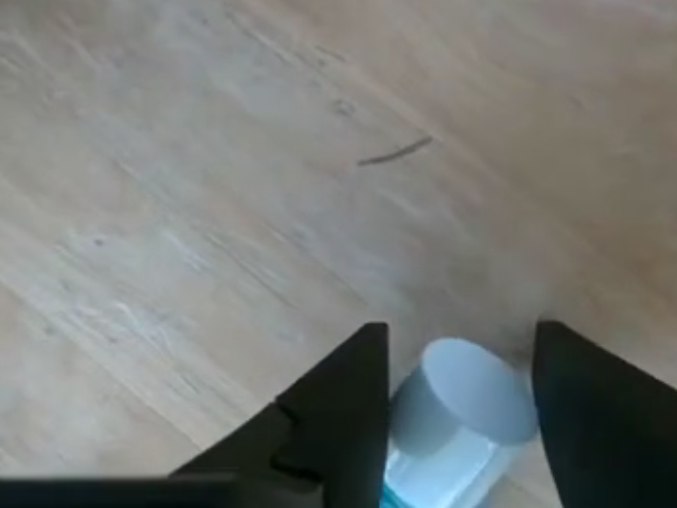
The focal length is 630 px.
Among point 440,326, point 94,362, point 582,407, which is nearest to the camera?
point 582,407

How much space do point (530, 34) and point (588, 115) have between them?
1.4 cm

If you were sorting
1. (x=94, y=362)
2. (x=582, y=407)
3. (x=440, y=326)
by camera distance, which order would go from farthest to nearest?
(x=94, y=362), (x=440, y=326), (x=582, y=407)

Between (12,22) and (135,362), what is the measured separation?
0.068m

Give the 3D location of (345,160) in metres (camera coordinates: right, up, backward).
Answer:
(0.001, 0.015, -0.100)

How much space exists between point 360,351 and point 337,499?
0.030 metres

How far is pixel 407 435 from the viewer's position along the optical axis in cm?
9.4

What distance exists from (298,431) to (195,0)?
0.226ft

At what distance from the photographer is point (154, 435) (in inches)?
5.55

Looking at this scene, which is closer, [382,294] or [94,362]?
[382,294]

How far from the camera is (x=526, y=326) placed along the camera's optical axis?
9.8 cm

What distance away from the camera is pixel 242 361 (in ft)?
0.406

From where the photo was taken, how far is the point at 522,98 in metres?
0.086

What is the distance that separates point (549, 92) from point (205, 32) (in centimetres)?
5.5

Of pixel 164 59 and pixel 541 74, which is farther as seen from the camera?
pixel 164 59

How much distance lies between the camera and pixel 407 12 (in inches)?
3.46

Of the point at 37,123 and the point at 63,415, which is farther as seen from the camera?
the point at 63,415

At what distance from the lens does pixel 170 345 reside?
0.130 meters

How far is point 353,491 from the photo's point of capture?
0.073 m

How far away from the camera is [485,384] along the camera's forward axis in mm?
94

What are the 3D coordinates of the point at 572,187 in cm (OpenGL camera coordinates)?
(3.4, 0.9, -8.7)

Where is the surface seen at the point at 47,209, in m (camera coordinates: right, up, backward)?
(-0.057, 0.009, -0.129)

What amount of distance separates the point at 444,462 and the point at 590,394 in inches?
0.99
